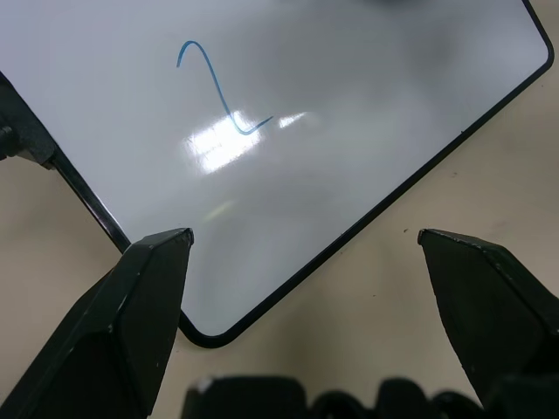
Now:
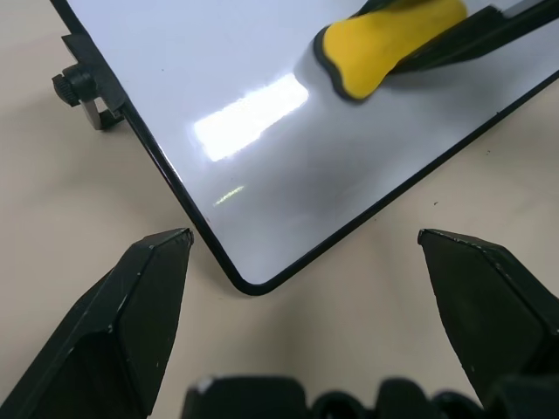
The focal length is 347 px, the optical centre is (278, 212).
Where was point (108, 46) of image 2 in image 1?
[34, 94]
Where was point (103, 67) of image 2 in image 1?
[28, 117]
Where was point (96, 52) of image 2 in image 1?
[20, 102]
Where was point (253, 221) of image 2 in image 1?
[205, 269]
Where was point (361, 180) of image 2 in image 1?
[321, 214]
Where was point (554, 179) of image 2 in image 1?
[522, 198]
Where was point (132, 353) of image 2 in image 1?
on the gripper
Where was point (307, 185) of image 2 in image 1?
[263, 225]
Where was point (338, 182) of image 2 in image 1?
[296, 219]
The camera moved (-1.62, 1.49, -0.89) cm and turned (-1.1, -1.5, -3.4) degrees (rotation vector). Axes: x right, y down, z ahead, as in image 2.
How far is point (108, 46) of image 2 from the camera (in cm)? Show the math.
Same point in image 1: (34, 94)
Lens distortion: small
With the camera's turn undone = (34, 94) rotated by (1.1, 1.5, 3.4) degrees = (53, 75)
Disparity in x = 53 - 108 = -55 px
Pixels from centre = 53 - 278 = -225 px
Depth = (focal length * move right - pixels from centre * move ahead) / disparity = (347 * (-1.62) - (-225) * (-0.89)) / (-55) = (-562.14 - 200.25) / (-55) = -762.39 / (-55) = 13.9 cm
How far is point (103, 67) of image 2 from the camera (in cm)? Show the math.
Same point in image 1: (28, 117)
Lens distortion: small
With the camera's turn undone = (28, 117) rotated by (1.1, 1.5, 3.4) degrees = (46, 97)
Disparity in x = 46 - 103 = -57 px
Pixels from centre = 46 - 278 = -232 px
Depth = (focal length * move right - pixels from centre * move ahead) / disparity = (347 * (-1.62) - (-232) * (-0.89)) / (-57) = (-562.14 - 206.48) / (-57) = -768.62 / (-57) = 13.5 cm
